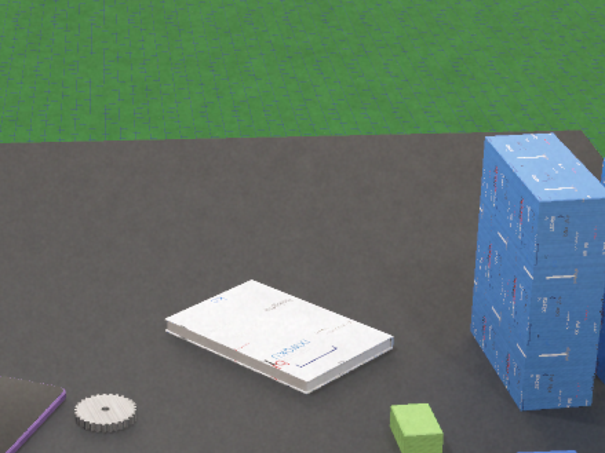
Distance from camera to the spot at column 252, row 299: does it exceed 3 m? No
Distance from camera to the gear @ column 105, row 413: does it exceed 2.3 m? No
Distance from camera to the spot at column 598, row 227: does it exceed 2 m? No
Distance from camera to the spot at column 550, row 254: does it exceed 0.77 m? Yes
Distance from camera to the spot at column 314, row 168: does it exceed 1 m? Yes
